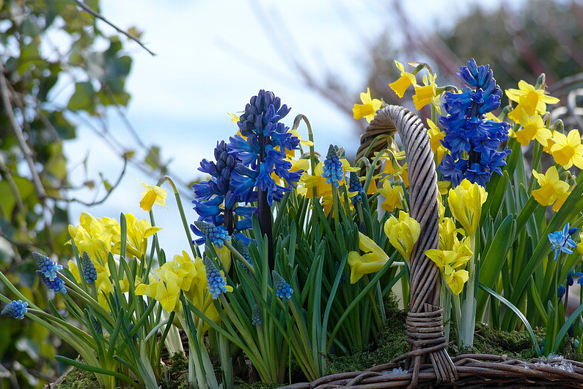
checking depth order, the spot at <490, 314> or the spot at <398, 375> nearer the camera? Answer in a sentence. From the camera's viewpoint, the closer of the spot at <490, 314> and the spot at <398, 375> is the spot at <398, 375>.
Measure the straight-line distance from the spot at <490, 314> to the woven wicker handle located at <429, 236>. Measure in meters. Answer in a sentence. The straight-line distance between the spot at <490, 314> and the woven wicker handle located at <429, 236> is 0.174 meters.
Say whether the spot at <350, 354> is located less than 0.5 meters from the camera that shot this. No.
Depth reading at the woven wicker handle? Measure in meters. Answer in a sentence. The z-distance from the camera to the woven wicker handle is 0.968 meters.
please estimate depth for the spot at <243, 274>
Measure in meters. Answer in a sentence. Measured from the camera, the spot at <243, 274> is 0.992 meters away.
Please give distance of the spot at <243, 274> from the spot at <398, 375>. Measure in meters. Answer in a sentence. In the real scene, the spot at <243, 274> and the spot at <398, 375> are separated by 0.164 meters, point to point.
